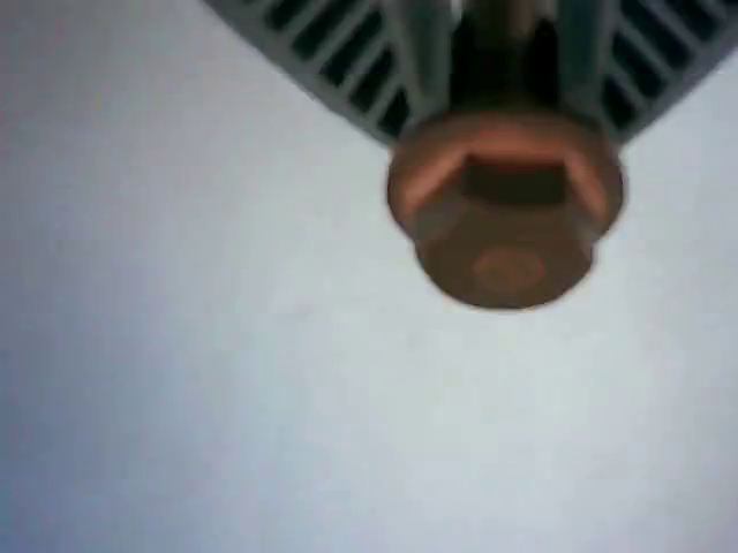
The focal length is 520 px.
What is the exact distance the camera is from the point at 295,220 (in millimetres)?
202

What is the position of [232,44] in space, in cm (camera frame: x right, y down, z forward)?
(-4.8, -8.2, 18.6)

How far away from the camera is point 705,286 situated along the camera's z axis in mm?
223

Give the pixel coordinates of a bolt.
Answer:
[505,220]

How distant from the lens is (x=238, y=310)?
207 mm

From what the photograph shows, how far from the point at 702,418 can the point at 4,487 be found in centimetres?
30.1

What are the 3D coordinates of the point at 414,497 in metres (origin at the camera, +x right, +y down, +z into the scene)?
(0.020, 0.097, 0.229)

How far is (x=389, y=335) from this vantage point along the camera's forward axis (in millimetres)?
215

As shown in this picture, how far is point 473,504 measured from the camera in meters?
0.23

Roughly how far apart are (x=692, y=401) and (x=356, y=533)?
160mm

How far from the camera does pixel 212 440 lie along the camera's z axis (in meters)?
0.22

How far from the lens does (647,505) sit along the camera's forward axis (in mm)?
242

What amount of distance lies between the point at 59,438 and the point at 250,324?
90 mm

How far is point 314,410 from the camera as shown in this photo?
0.22 metres

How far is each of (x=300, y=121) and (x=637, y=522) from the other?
23.4 centimetres
